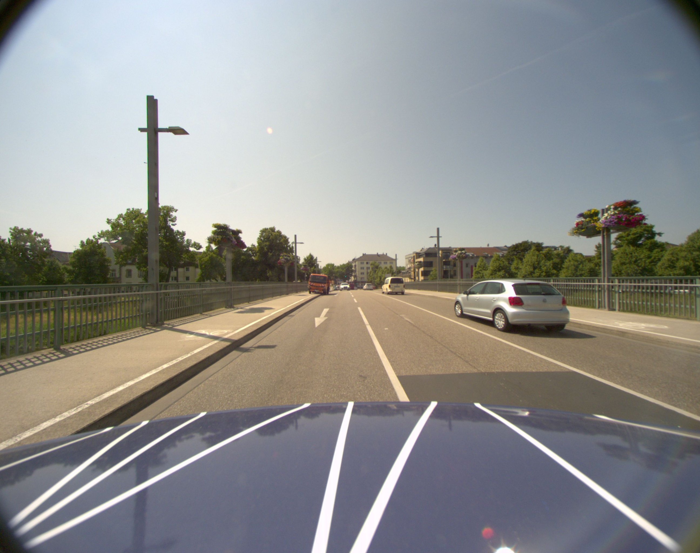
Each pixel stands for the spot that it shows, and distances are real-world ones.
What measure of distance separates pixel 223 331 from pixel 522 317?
26.9 feet

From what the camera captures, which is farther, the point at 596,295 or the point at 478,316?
the point at 596,295

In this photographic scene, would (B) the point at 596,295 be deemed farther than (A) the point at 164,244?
No

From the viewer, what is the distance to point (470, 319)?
327 inches

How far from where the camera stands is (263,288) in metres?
17.5

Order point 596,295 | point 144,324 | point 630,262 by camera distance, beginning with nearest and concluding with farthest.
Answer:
point 144,324 < point 596,295 < point 630,262

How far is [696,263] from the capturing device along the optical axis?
4543 centimetres

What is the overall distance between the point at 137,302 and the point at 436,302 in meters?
14.6

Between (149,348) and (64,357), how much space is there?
136 centimetres

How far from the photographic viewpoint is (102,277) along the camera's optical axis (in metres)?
53.7

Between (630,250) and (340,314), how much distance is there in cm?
6175

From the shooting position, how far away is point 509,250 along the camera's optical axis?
6296cm

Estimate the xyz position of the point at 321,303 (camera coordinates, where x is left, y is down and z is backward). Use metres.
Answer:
(2.04, 1.67, -16.79)

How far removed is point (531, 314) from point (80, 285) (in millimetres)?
79127

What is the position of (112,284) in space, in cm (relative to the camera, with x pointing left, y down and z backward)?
(6202, 145, -6388)

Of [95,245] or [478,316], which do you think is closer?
[478,316]

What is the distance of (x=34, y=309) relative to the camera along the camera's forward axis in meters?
4.44

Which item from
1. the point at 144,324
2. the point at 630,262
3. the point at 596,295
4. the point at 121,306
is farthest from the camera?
the point at 630,262

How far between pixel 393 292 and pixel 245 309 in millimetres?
14498

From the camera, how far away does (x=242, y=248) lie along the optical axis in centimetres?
1292

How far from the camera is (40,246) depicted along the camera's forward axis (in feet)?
178

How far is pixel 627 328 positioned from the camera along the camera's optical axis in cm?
702

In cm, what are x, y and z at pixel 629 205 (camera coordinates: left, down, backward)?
(-986, -261, -873)
